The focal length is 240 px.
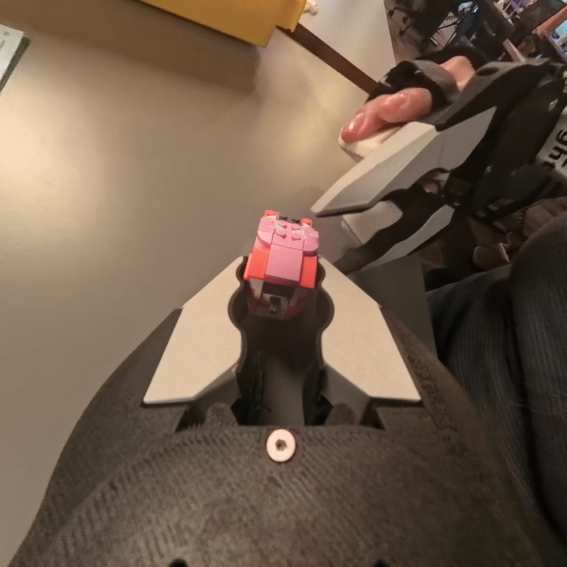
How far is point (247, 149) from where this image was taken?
0.671 feet

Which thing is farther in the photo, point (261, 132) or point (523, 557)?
point (261, 132)

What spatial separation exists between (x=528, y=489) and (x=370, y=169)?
0.259 m

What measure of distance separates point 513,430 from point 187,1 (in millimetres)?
454

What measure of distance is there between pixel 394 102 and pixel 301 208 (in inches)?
3.82

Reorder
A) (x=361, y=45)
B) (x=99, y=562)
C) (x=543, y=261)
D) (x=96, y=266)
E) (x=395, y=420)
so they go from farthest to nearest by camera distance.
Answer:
(x=361, y=45), (x=543, y=261), (x=96, y=266), (x=395, y=420), (x=99, y=562)

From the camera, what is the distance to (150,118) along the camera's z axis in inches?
6.72

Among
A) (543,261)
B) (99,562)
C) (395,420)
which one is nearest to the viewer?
(99,562)

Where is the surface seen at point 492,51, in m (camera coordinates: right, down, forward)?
(2.562, -2.837, 2.913)

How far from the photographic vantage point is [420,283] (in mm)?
249

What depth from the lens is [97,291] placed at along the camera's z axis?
120mm

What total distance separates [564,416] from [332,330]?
0.655ft

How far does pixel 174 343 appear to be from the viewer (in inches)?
3.07

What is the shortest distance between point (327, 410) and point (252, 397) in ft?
0.165

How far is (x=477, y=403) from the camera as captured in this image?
21.4 centimetres

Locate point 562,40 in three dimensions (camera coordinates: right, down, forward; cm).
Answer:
(447.9, -391.0, 382.0)

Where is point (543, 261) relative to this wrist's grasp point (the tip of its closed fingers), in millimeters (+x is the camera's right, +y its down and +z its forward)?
(215, -3, 45)

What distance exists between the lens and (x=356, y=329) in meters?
0.084

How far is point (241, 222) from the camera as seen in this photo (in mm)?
175

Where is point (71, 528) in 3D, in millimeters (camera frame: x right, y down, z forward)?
(-36, 42, 41)

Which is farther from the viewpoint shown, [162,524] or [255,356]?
[255,356]

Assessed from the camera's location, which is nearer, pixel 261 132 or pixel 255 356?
pixel 255 356

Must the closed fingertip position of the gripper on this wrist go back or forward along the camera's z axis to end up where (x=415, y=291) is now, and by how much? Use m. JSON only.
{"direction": "forward", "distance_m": 0.089}

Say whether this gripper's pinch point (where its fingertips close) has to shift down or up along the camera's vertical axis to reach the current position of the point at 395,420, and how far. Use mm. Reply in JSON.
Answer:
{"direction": "down", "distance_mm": 49}

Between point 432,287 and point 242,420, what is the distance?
0.423m

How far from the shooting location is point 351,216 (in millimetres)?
185

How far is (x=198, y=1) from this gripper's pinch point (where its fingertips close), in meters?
0.257
